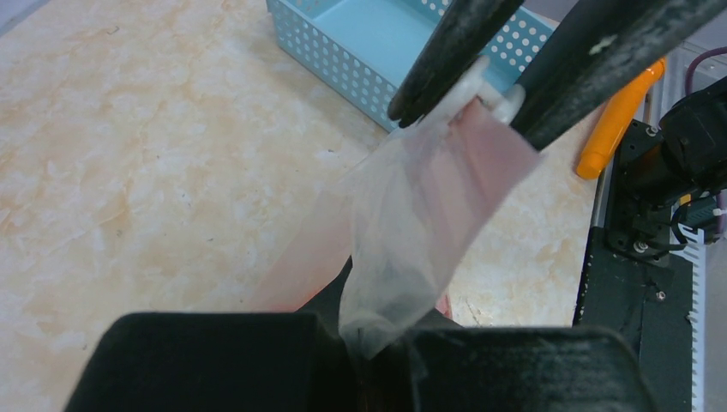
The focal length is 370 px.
Give me the range from the camera to the surface at <254, 71>.

17.7 inches

i need the depth for the surface at <71, 256>

13.1 inches

The surface at <302, 144> is how far from the camera?

16.3 inches

What depth does the camera see the surface at <30, 375> at?

11.5 inches

What distance is the surface at <141, 128> from the camera at?

15.6 inches

Could you estimate how far the surface at <42, 243> is from the camera?

13.2 inches

What's the z-distance of the surface at <49, 30> from the camera?

17.1 inches

